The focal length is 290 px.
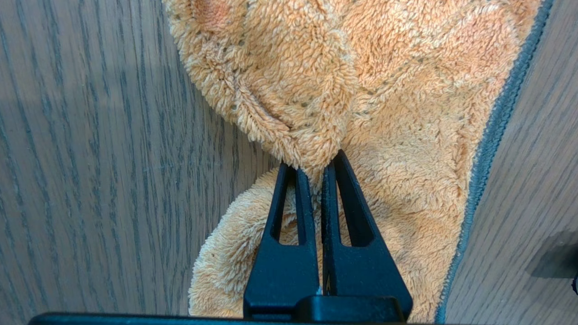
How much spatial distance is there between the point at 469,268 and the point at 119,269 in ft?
0.520

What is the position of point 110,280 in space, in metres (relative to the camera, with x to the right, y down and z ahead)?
(-0.073, 0.048, 0.119)

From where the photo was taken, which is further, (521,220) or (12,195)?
(521,220)

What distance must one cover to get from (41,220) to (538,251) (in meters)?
0.215

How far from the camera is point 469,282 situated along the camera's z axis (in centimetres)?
14.5

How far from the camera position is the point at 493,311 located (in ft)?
0.526

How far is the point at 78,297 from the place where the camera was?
0.121m

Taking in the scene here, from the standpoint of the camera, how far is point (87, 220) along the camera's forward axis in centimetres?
11.0

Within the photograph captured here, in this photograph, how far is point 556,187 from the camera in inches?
4.86

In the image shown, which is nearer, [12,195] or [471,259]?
[12,195]

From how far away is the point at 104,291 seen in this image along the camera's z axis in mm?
121

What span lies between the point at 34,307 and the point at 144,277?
0.046m

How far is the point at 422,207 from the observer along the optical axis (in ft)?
0.421

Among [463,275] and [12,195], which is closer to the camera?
[12,195]

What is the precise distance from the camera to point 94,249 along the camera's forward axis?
4.46 inches

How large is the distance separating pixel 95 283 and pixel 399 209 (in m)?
0.132

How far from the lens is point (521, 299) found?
15.8 cm

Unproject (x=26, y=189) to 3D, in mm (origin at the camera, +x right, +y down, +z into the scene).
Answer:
(-93, 9, 103)

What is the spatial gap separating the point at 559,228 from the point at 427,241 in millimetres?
64

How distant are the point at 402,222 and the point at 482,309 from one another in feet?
0.268

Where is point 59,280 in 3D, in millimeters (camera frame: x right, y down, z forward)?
(-92, 47, 116)
